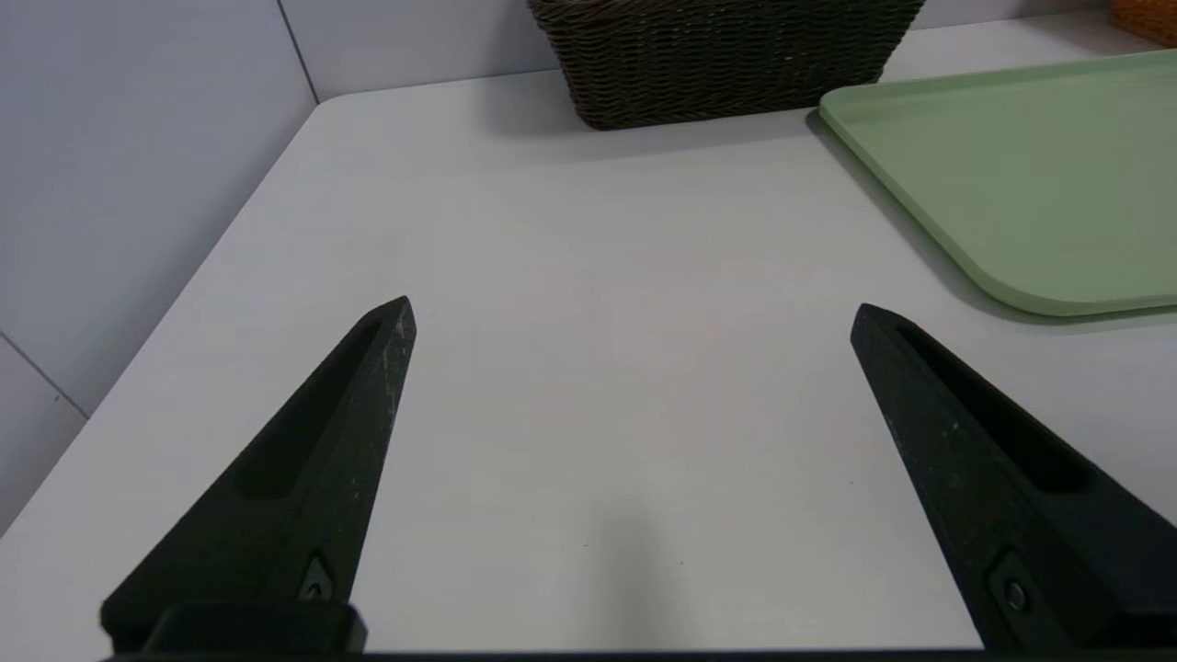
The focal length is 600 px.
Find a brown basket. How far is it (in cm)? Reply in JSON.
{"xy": [668, 61], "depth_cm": 41.4}
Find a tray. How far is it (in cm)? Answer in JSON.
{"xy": [1023, 154], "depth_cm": 37.0}
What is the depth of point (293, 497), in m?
0.07
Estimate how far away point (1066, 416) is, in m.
0.22
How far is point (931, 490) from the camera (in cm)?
9.6
